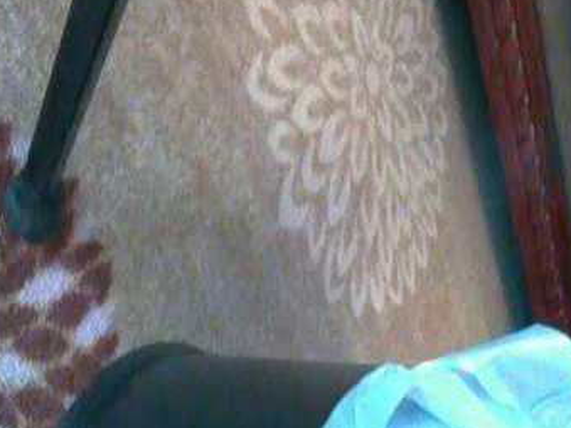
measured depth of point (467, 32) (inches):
36.3
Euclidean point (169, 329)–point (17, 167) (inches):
5.5
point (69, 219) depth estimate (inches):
15.0
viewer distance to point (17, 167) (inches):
14.2
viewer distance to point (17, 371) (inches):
13.7
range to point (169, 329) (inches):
17.2
